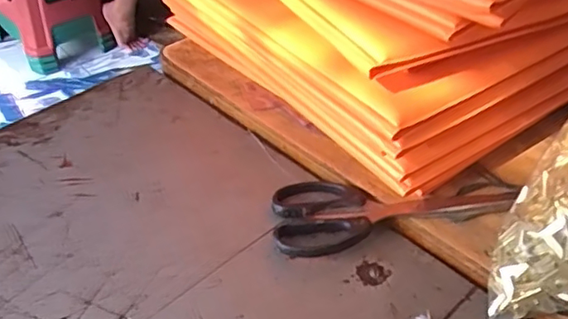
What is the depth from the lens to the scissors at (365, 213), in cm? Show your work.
Edges: (271, 208), (510, 208)
Actual span across the view ~ 18.5 cm
Apparent span = 510 - 271 = 239 px
Focal length ~ 570 px
Depth = focal length * actual span / apparent span = 570 * 18.5 / 239 = 44.1 cm
